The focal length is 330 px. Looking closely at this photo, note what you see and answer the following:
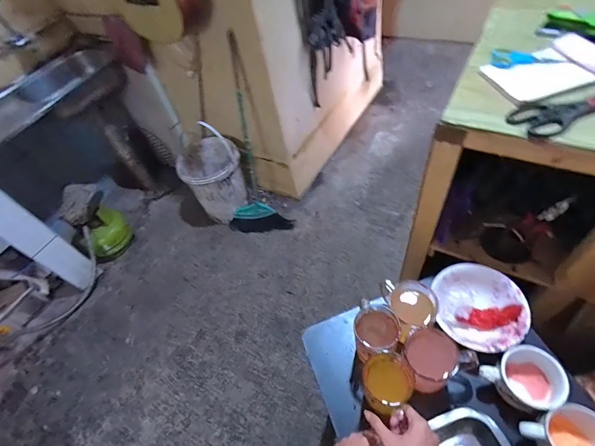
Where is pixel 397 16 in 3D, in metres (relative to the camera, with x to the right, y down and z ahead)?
(0.737, -1.524, 2.447)

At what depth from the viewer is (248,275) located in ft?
5.09

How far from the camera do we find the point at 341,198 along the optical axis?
1.74 m

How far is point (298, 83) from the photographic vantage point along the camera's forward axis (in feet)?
4.91

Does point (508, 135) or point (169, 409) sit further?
point (169, 409)

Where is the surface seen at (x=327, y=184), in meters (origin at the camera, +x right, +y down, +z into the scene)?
(0.163, -0.209, 1.821)

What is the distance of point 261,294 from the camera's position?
4.909 ft

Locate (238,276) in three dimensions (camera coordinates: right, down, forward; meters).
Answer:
(-0.273, 0.247, 1.543)

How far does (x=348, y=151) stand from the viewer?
78.10 inches

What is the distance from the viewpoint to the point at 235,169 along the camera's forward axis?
162.6cm

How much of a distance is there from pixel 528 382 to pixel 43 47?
2283mm

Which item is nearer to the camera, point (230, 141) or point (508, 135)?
point (508, 135)

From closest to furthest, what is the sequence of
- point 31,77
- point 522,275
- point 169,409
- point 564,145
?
point 564,145
point 522,275
point 169,409
point 31,77

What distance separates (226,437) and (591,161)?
1291mm

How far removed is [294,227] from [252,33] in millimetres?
886

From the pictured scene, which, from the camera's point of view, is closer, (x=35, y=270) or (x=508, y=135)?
(x=508, y=135)

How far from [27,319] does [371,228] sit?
1.60m

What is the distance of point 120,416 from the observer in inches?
49.44

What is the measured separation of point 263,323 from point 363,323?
3.082ft

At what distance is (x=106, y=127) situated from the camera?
5.798 ft

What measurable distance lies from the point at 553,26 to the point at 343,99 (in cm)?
136.0

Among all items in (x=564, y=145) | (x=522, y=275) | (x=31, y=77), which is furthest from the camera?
(x=31, y=77)

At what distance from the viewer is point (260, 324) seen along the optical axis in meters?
1.43
